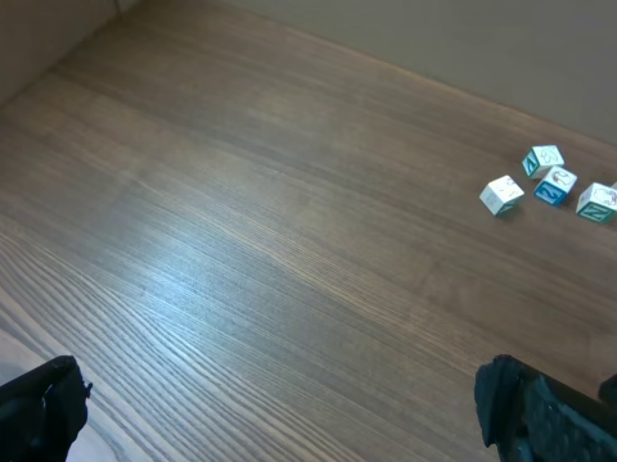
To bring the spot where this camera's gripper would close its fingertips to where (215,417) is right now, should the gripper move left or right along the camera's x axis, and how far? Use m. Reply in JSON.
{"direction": "left", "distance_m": 0.083}

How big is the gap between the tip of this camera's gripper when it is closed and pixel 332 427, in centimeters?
33.3

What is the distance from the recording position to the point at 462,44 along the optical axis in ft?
1.90

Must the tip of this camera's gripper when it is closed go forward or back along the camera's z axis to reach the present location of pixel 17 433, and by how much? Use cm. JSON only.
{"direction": "back", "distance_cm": 2.4}

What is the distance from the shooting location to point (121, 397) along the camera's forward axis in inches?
15.61

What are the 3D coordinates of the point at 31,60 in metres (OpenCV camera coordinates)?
(-0.414, -0.255, 0.598)

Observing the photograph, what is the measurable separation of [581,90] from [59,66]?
2.451ft

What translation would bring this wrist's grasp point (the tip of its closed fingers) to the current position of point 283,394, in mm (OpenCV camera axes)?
(-19, 125, 309)

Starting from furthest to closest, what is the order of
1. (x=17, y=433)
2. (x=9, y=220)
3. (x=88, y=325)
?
1. (x=9, y=220)
2. (x=88, y=325)
3. (x=17, y=433)

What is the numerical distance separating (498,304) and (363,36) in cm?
44.1

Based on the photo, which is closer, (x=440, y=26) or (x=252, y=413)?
(x=252, y=413)

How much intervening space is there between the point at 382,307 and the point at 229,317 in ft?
0.54

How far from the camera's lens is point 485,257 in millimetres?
487

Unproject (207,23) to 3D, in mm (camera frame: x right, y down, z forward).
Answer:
(-169, -348, 689)

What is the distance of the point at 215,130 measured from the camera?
1.872 feet

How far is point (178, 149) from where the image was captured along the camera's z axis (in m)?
0.55

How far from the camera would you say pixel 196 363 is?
41.5cm

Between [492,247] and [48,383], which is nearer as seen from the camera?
[48,383]

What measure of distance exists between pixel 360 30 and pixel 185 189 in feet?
1.20

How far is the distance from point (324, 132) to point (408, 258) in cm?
21.1

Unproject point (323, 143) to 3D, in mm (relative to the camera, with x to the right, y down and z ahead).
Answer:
(19, -119, 565)

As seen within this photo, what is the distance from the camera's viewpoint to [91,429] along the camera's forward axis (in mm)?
381

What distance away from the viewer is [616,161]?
1.871 ft

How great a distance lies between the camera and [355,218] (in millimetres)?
507

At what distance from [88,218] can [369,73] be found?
0.45m

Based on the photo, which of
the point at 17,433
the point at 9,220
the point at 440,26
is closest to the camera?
the point at 17,433

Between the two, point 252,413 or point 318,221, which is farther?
point 318,221
